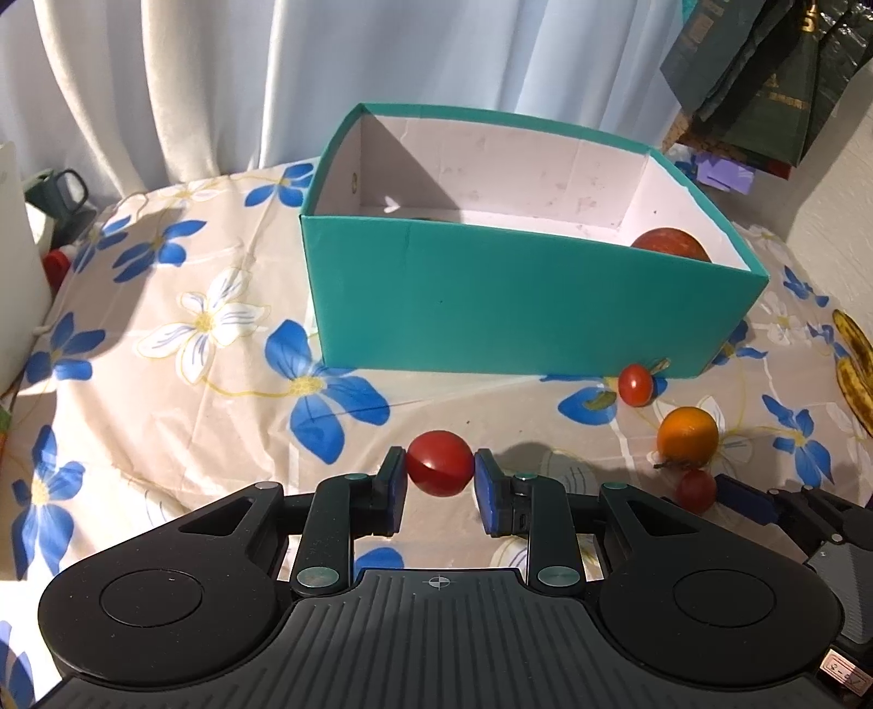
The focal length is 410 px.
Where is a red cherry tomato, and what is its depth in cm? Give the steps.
Location: (437, 456)
Opposite edges: (439, 430), (439, 496)
Apparent size = 496 - 430 = 66 px
Real size ≈ 2.4 cm
Depth = focal length × real size / apparent size = 410 × 2.4 / 66 = 14.9 cm
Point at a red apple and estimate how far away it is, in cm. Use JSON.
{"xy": [665, 240], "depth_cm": 22.0}
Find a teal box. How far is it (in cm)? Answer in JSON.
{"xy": [468, 240], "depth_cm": 17.9}
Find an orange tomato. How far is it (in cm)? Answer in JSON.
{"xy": [686, 432], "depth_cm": 20.5}
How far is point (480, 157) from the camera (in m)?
0.34
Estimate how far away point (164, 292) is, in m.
0.28
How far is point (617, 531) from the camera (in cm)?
7.2
